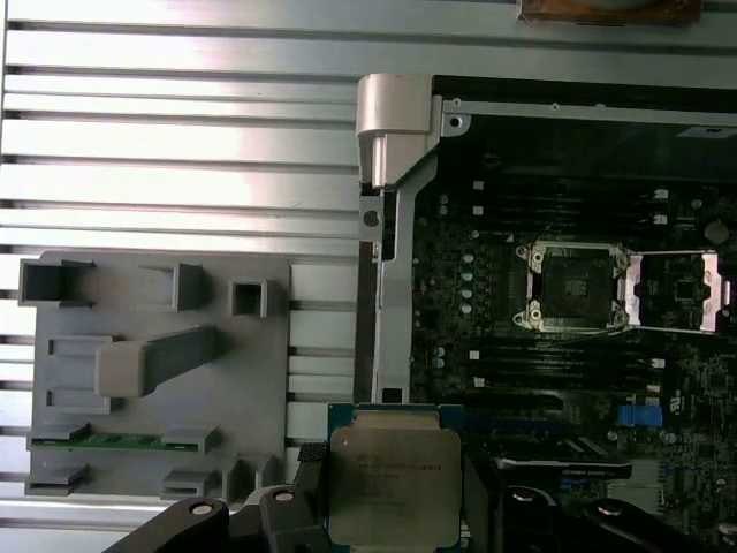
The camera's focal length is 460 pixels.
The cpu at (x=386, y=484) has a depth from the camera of 14.7cm.
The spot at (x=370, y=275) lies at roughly 37.9cm from the camera.
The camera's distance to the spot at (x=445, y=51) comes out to 40.3cm.
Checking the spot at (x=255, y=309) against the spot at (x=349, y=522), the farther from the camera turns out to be the spot at (x=255, y=309).
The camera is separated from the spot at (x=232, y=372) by 39.1cm.
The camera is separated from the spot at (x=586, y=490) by 37.4cm.
